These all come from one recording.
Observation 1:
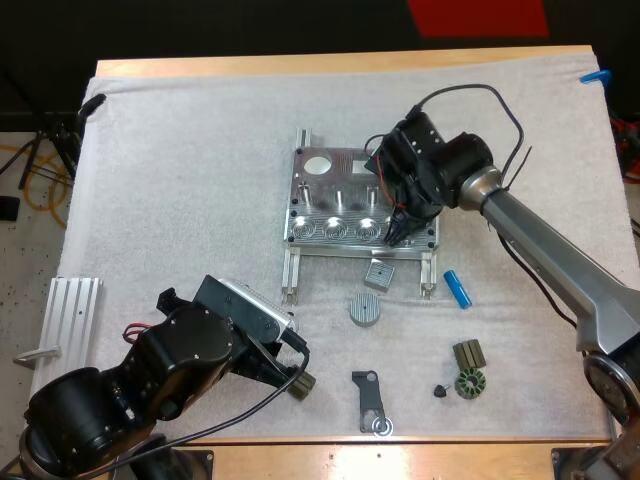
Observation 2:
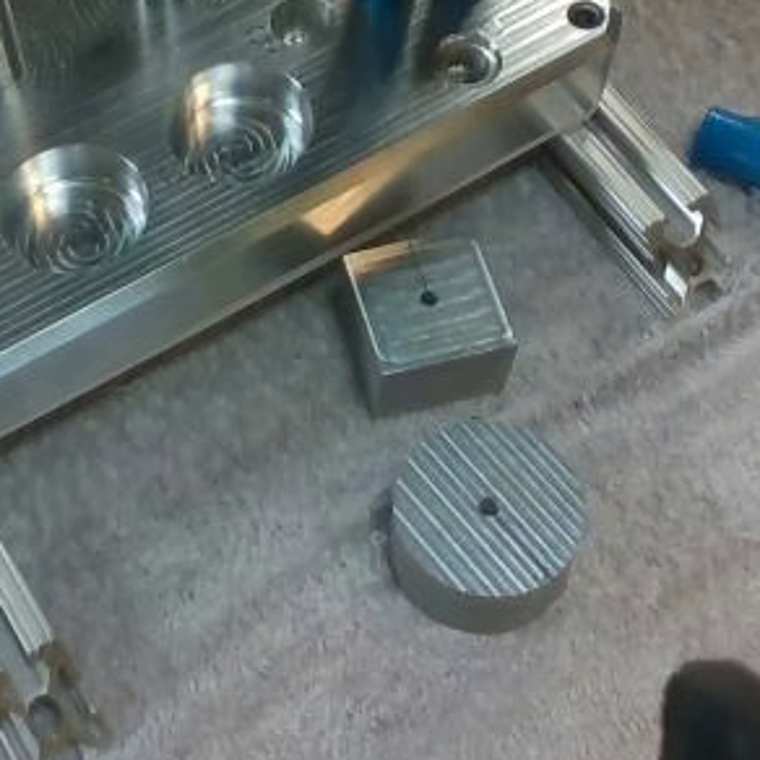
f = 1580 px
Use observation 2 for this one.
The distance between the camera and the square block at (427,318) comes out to 44 cm.
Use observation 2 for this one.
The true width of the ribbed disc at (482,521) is 5 cm.
